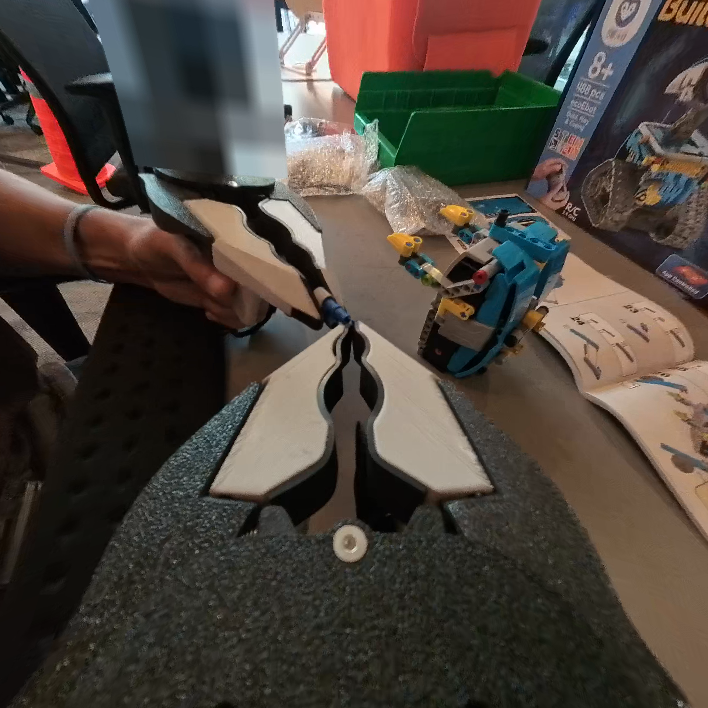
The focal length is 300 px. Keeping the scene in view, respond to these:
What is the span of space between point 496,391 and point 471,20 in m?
0.634

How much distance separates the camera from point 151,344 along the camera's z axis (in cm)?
24.0

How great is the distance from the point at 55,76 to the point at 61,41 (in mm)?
153

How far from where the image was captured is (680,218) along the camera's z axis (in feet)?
1.050

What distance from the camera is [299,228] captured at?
0.173 m

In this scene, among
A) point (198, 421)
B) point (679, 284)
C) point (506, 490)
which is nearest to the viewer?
point (506, 490)

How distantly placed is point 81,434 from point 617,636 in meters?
0.264

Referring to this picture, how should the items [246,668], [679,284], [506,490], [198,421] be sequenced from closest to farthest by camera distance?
[246,668] → [506,490] → [198,421] → [679,284]

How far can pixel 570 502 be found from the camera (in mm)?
203

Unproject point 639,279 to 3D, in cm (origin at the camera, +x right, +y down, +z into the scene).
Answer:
(34.2, -8.9, 35.6)

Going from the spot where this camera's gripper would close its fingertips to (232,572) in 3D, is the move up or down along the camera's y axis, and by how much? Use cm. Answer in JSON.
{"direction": "down", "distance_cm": 5.0}

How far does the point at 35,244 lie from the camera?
0.250 metres

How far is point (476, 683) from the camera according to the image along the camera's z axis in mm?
38

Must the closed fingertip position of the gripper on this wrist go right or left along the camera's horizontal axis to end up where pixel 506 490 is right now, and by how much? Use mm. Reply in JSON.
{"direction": "right", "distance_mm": 34}

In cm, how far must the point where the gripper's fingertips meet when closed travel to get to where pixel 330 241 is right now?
25.7

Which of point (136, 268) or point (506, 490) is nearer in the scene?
point (506, 490)

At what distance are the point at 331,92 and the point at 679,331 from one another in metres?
0.895

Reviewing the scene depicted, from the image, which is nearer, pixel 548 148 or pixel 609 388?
pixel 609 388

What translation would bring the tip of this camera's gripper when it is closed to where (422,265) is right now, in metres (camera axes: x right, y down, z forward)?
(0.048, -0.046, 0.054)

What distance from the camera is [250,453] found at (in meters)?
0.072

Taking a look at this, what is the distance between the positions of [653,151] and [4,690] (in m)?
0.627

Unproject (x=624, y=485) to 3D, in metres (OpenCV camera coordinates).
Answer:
(0.192, 0.094, 0.211)

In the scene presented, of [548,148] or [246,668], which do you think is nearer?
[246,668]

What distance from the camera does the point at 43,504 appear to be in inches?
6.67

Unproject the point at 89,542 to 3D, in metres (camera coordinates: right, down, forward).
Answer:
(-0.142, 0.102, 0.160)

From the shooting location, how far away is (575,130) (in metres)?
0.381

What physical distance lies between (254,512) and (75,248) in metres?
0.303
